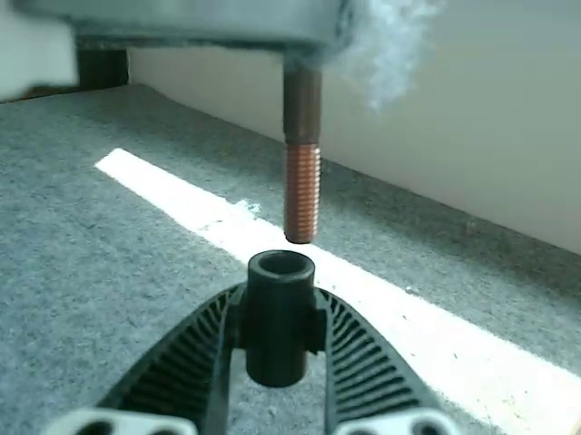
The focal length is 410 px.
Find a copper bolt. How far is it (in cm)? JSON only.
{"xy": [301, 117], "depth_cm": 10.6}
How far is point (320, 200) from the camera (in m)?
0.448
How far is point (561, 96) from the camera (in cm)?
37.2
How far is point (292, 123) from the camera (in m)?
0.107
